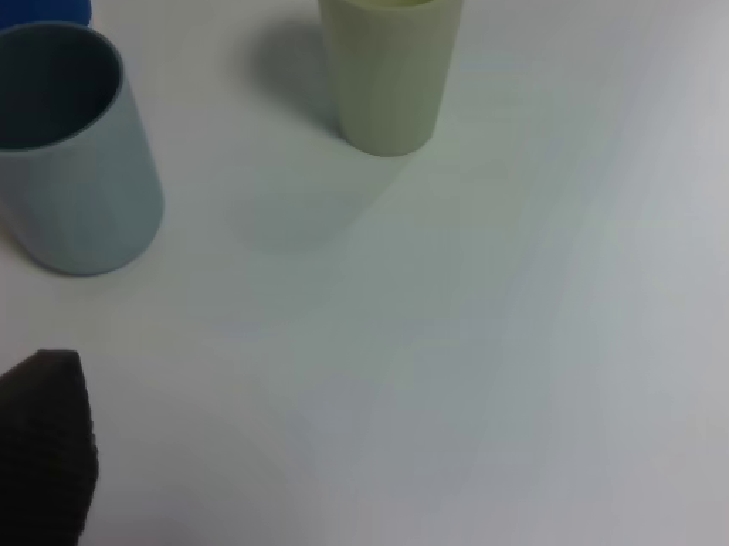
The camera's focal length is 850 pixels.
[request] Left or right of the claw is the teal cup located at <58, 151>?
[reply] Left.
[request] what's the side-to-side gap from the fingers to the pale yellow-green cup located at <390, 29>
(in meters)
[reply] 0.012 meters left.
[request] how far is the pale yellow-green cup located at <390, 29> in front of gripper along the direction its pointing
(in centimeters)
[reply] 26.2 centimeters.
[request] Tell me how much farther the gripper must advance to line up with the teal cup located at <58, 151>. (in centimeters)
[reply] 20.4 centimeters.
